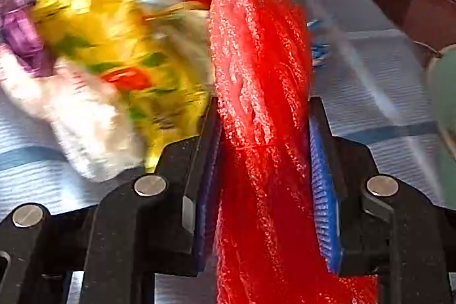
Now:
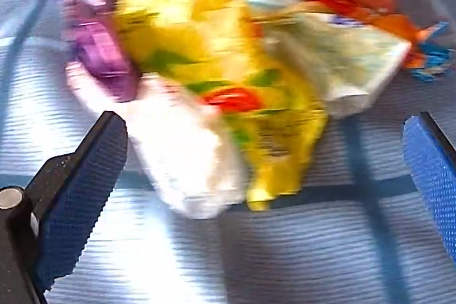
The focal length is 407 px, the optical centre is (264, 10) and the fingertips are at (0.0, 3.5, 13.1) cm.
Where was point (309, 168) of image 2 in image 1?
[195, 141]
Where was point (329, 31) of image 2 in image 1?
[207, 26]
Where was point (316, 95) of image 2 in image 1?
[199, 79]
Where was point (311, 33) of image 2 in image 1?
[193, 27]
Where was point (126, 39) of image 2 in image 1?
[42, 27]
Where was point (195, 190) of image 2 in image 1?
[96, 154]
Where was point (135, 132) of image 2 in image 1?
[50, 109]
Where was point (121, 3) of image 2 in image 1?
[38, 0]
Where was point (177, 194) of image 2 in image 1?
[84, 161]
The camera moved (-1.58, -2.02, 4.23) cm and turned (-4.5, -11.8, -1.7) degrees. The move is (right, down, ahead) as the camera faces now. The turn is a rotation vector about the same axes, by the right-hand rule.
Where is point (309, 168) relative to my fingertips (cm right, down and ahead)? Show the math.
Match in image 1: (195, 141)
Lens distortion: large, but it mostly cancels out here
Without the rotation = (195, 141) rotated by (4.5, 11.8, 1.7) degrees = (277, 104)
Disparity in y = 104 - 168 = -64 px
Pixels from centre = 104 - 10 = 94 px
Depth = (focal length * move down - pixels from centre * move ahead) / disparity = (407 * (-2.02) - 94 * 4.23) / (-64) = (-822.14 - 397.62) / (-64) = -1219.76 / (-64) = 19.1 cm
Right of the camera ≈ 2.2 cm
Down from the camera ≈ 7.9 cm
From the fingertips = (right, down, depth) - fingertips = (2.2, 7.9, 19.1) - (0.0, 3.5, 13.1) = (2.2, 4.4, 6.0) cm
Between the fingers? no
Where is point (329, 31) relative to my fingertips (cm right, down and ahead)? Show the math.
Match in image 1: (207, 26)
Lens distortion: small
Without the rotation = (207, 26) rotated by (4.5, 11.8, 1.7) degrees = (291, -7)
Disparity in x = 291 - 329 = -38 px
Pixels from centre = 291 - 264 = 27 px
Depth = (focal length * move right - pixels from centre * move ahead) / disparity = (407 * (-1.58) - 27 * 4.23) / (-38) = (-643.06 - 114.21) / (-38) = -757.27 / (-38) = 19.9 cm
Right of the camera = (x - centre x) * depth / focal length = (329 - 264) * 19.9 / 407 = 3.2 cm
Down from the camera = (y - centre y) * depth / focal length = (31 - 10) * 19.9 / 407 = 1.0 cm
From the fingertips = (right, down, depth) - fingertips = (3.2, 1.0, 19.9) - (0.0, 3.5, 13.1) = (3.2, -2.5, 6.8) cm
Between the fingers? no
